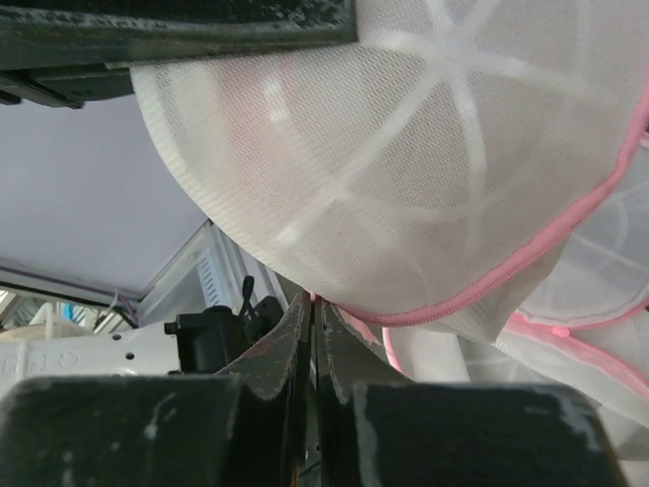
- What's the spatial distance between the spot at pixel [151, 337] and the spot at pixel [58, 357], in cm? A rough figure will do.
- The distance is about 7cm.
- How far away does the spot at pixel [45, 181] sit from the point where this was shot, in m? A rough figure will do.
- 0.50m.
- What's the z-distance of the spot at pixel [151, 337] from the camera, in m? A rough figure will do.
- Roughly 0.33m from the viewpoint.
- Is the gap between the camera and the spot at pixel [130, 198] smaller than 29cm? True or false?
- false
